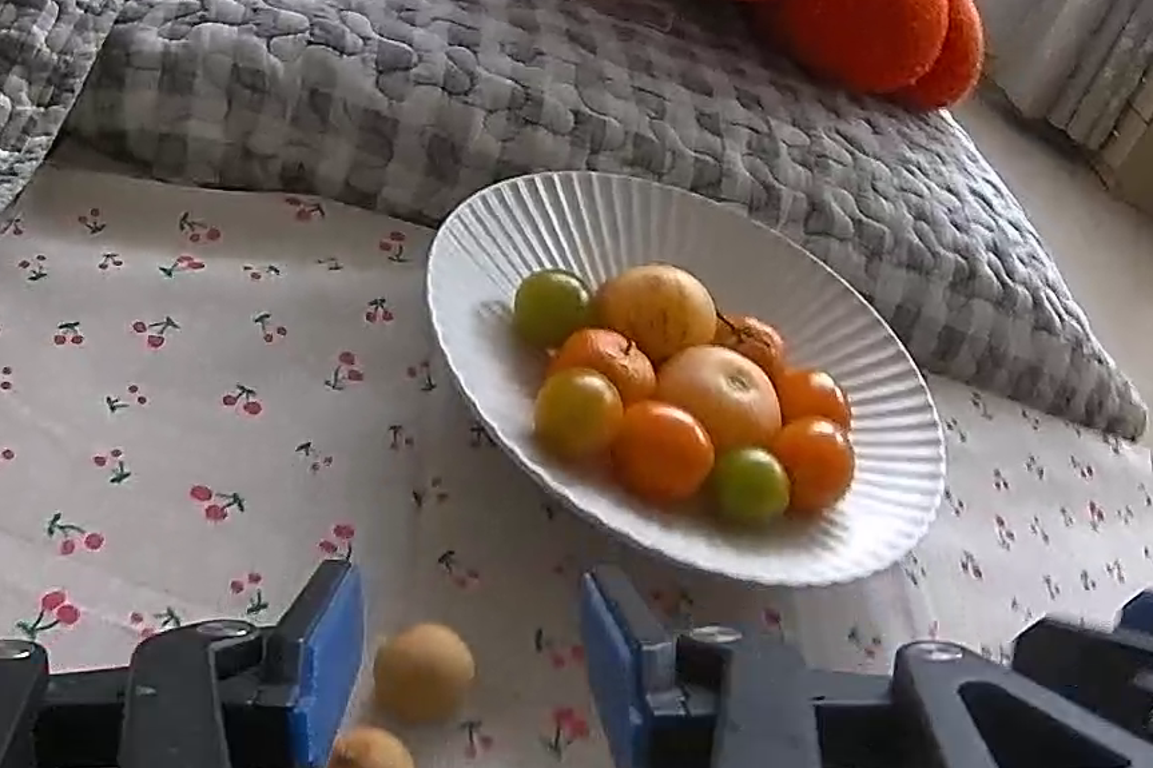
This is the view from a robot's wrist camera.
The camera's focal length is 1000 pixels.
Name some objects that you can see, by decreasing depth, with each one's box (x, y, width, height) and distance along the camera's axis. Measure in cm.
white paper plate: [428, 172, 517, 414]; 41.9 cm
orange tomato: [715, 313, 72, 65]; 37.6 cm
orange tomato: [775, 369, 76, 60]; 35.9 cm
brown round fruit: [593, 263, 124, 102]; 35.7 cm
green tomato: [513, 270, 79, 80]; 35.6 cm
brown round fruit: [657, 345, 126, 108]; 33.7 cm
orange tomato: [548, 327, 108, 76]; 33.6 cm
orange tomato: [770, 417, 85, 95]; 32.6 cm
orange tomato: [611, 399, 105, 103]; 31.5 cm
green tomato: [711, 447, 80, 77]; 31.4 cm
brown round fruit: [373, 622, 103, 103]; 26.0 cm

